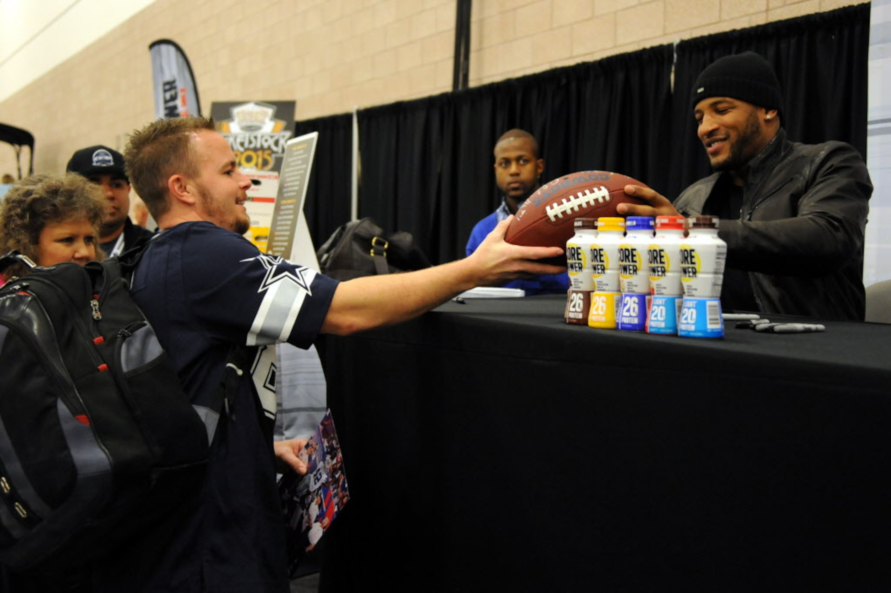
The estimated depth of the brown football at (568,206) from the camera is 207.0 centimetres.
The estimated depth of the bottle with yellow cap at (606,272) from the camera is 184.6 centimetres.
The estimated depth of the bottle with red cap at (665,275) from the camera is 174.1 centimetres.
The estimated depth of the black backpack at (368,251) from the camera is 386.8 centimetres.
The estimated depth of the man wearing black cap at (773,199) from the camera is 254.5 centimetres.
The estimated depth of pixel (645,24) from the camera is 464.4 centimetres.
